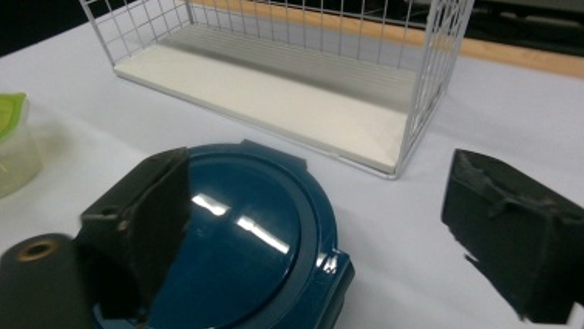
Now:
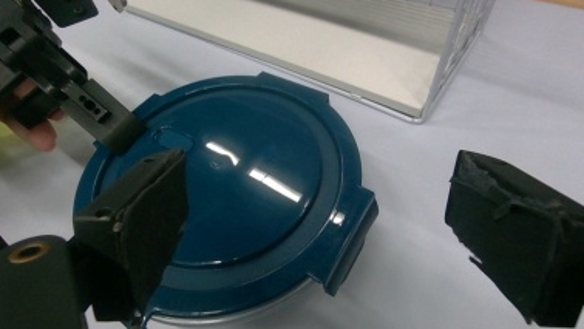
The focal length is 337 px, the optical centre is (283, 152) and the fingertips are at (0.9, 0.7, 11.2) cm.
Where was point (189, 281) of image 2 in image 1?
out of view
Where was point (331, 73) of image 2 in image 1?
[310, 133]
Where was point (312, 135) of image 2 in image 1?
[291, 199]
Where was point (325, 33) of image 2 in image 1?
[303, 95]
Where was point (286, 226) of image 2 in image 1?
[268, 291]
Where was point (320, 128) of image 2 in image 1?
[298, 194]
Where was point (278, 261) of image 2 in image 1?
[260, 328]
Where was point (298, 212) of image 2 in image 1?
[278, 277]
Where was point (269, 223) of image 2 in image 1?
[252, 286]
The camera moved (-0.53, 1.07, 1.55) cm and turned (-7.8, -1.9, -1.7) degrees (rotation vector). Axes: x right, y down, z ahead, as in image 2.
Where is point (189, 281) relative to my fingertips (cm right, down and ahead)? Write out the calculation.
In image 1: out of view, so can't triangulate
Estimated depth ≈ 14.0 cm
Right of the camera = (x - centre x) · depth / focal length = (189 - 283) · 14.0 / 337 = -3.9 cm
Down from the camera = (y - centre y) · depth / focal length = (281 - 152) · 14.0 / 337 = 5.4 cm
Offset = (right, down, depth) - fingertips = (-3.9, 5.4, 14.0) - (0.9, 0.7, 11.2) = (-4.8, 4.7, 2.8) cm
Is that point where the fingertips would close? no
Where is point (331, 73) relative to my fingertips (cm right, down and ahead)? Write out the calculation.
In image 1: (310, 133)
Lens distortion: small, but the parallax is too slight for a reliable depth
Estimated depth ≈ 30.0 cm
Right of the camera = (x - centre x) · depth / focal length = (331 - 283) · 30.0 / 337 = 4.3 cm
Down from the camera = (y - centre y) · depth / focal length = (73 - 152) · 30.0 / 337 = -7.0 cm
Offset = (right, down, depth) - fingertips = (4.3, -7.0, 30.0) - (0.9, 0.7, 11.2) = (3.4, -7.7, 18.8) cm
Is that point where the fingertips would close? no
